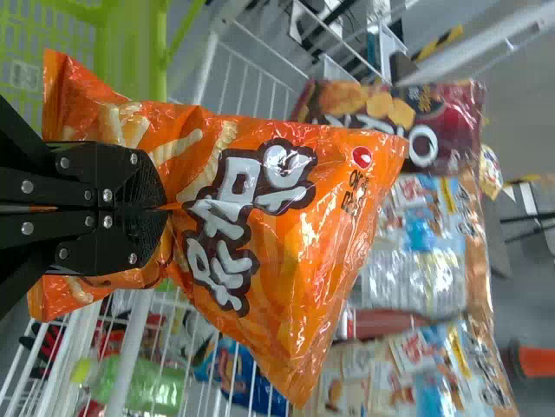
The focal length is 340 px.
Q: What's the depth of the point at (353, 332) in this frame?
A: approximately 339 millimetres
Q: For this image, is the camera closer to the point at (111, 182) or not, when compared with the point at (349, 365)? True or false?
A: true
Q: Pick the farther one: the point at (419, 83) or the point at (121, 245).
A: the point at (419, 83)
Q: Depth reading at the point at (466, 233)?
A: approximately 323 millimetres
